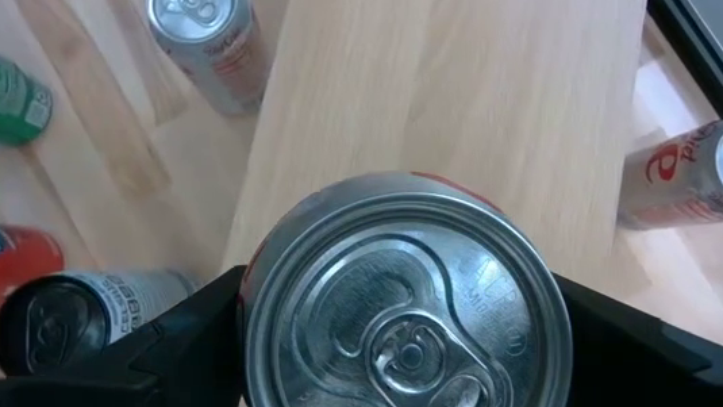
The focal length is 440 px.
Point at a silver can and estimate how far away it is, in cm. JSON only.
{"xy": [199, 4], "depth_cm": 26.0}
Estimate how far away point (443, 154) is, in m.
0.232
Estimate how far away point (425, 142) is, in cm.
23.2
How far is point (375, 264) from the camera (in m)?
0.077
